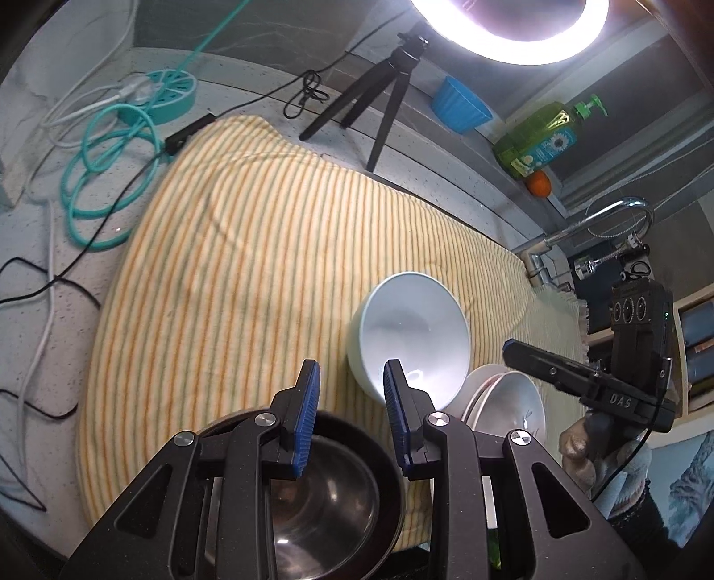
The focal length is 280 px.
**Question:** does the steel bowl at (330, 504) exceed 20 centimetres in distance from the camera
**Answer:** no

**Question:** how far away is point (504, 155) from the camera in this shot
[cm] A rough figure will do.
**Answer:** Roughly 44 centimetres.

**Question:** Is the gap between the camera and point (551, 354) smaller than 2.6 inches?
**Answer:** no

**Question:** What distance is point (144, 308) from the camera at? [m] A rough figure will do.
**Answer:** Roughly 0.16 metres.

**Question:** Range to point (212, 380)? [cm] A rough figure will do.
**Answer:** I'd estimate 17 centimetres.

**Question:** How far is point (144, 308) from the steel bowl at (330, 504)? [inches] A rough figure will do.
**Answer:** The distance is about 7 inches.

